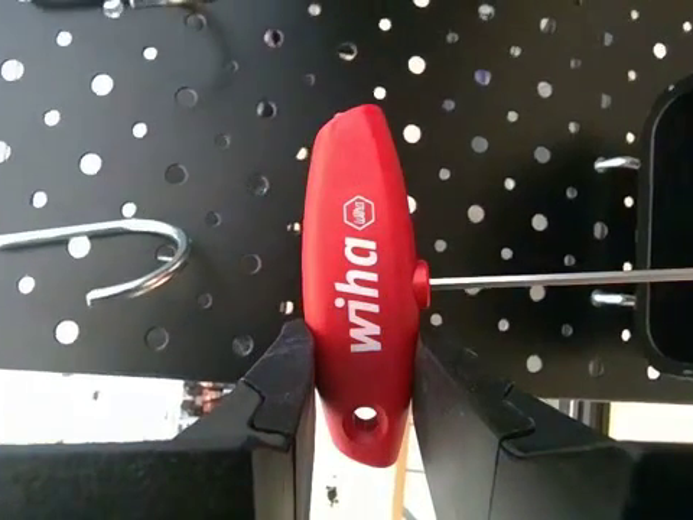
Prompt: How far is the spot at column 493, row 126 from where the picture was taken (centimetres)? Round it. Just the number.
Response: 17

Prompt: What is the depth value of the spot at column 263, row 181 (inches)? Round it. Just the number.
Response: 6

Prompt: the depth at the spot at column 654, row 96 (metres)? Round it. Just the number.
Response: 0.19

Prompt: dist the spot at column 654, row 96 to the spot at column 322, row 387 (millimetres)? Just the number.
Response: 191

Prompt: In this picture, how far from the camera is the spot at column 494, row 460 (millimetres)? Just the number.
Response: 61

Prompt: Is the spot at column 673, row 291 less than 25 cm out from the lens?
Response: Yes.

